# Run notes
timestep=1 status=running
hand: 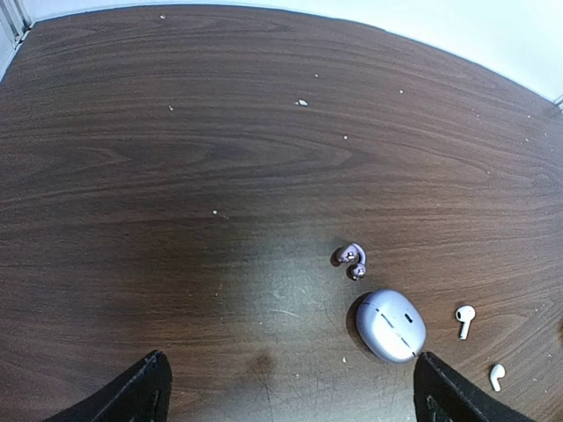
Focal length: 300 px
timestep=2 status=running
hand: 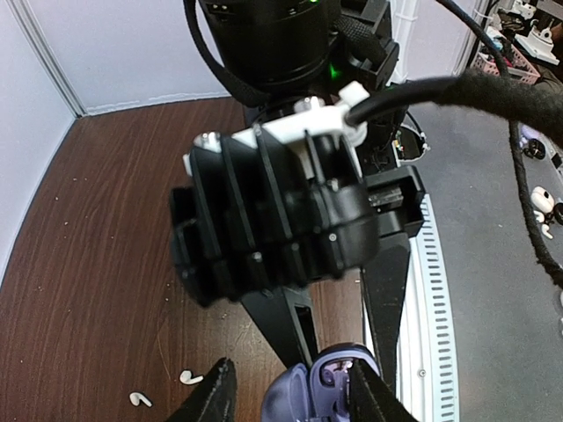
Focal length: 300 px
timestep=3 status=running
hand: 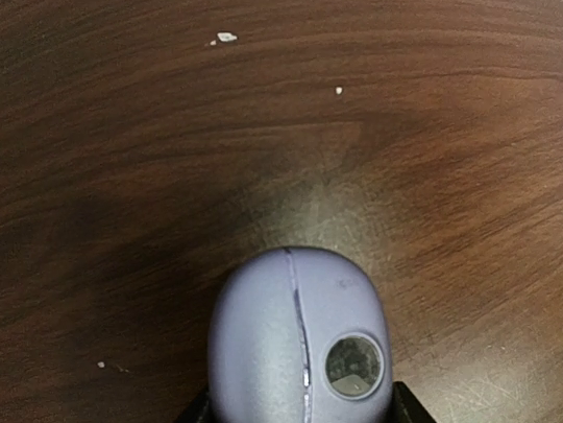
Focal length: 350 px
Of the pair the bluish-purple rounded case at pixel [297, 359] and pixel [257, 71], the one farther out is pixel [257, 71].
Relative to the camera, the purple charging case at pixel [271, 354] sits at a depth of 3 inches.
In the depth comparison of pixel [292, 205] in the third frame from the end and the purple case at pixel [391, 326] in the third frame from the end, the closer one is the purple case at pixel [391, 326] in the third frame from the end.
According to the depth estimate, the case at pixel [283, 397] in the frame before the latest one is 4 inches from the camera.
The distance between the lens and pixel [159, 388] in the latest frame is 4 inches.
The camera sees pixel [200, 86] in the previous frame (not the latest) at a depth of 26 inches.
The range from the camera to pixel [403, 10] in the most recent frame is 6 inches.
